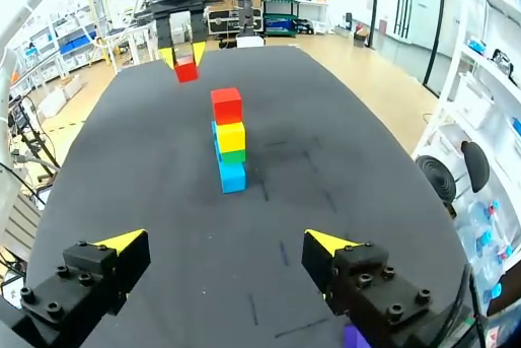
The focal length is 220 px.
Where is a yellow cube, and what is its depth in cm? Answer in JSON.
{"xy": [230, 134], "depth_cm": 23.4}
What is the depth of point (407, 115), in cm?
168.1
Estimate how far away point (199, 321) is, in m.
0.17
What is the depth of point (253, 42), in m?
2.22
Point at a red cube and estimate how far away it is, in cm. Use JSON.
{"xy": [225, 99], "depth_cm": 22.1}
